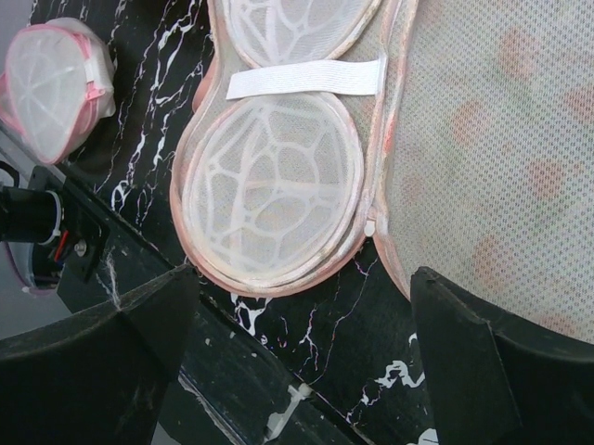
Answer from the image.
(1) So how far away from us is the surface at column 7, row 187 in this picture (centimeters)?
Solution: The depth is 45.6 cm.
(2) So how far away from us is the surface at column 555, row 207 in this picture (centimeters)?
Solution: The depth is 20.1 cm.
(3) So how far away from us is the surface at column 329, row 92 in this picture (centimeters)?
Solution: The depth is 27.3 cm.
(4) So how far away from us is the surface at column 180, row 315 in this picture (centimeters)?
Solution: The depth is 13.2 cm.
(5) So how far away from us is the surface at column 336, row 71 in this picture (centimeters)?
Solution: The depth is 27.2 cm.
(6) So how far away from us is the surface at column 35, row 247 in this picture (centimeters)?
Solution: The depth is 52.8 cm.
